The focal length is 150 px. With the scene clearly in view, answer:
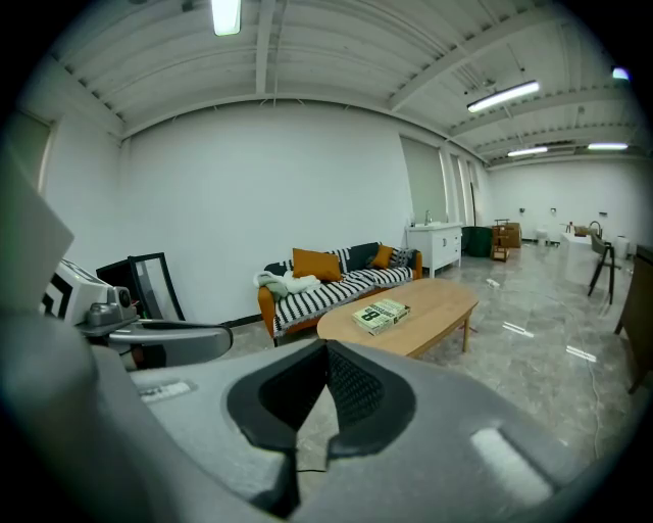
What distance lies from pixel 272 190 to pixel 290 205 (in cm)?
25.8

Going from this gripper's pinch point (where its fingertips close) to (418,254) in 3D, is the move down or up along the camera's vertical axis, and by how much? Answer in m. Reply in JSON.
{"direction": "up", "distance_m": 0.150}

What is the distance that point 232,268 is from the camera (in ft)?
4.988

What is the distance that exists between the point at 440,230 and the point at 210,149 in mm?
3102

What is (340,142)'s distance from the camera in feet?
5.669

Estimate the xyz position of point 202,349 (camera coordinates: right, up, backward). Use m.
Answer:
(-0.108, -0.073, -0.099)

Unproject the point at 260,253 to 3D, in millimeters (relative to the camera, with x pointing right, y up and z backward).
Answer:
(-754, 108, -1610)

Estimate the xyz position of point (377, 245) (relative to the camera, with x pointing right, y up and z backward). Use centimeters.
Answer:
(65.0, 24.7, -205.0)

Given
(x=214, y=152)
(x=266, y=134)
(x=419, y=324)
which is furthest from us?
(x=266, y=134)

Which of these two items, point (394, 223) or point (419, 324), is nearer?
point (419, 324)

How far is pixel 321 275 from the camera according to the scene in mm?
1489

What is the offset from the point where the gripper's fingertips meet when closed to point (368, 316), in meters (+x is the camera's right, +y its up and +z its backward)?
(0.194, -0.196, -0.596)

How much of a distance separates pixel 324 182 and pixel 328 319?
1.595 meters

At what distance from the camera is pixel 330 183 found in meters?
1.769

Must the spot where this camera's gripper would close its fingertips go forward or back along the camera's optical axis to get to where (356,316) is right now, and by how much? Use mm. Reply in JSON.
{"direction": "forward", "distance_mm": 618}

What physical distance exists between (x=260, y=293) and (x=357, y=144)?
7.234ft

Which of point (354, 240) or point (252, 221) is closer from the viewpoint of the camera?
point (252, 221)

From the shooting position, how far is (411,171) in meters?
2.375

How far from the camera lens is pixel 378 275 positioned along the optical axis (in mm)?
1516

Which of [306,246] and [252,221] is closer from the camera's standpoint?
[252,221]

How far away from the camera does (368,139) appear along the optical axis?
186.0 cm

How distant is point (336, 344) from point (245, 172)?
192.5 cm

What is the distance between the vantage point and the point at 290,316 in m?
1.123

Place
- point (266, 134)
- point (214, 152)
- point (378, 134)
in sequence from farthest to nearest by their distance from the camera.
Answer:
point (378, 134), point (266, 134), point (214, 152)

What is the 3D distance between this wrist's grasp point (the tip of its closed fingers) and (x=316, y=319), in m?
1.173

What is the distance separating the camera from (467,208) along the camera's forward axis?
3128 mm

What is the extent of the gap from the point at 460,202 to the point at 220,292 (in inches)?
197.85
